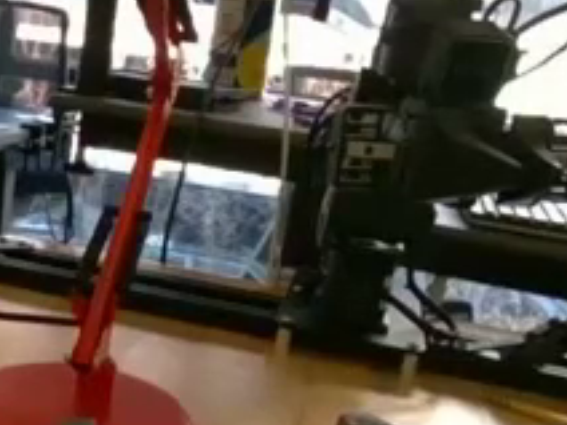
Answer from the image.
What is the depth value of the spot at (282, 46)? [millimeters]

I'd say 1484 mm.

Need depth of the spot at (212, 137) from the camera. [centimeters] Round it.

118 cm from the camera.

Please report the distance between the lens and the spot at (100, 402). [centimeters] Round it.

It's about 51 cm away.

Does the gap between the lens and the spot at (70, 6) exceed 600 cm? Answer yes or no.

No.

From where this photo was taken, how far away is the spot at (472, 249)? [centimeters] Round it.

About 106 cm from the camera.

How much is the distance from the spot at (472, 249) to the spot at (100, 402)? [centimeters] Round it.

Somewhere around 64 cm.

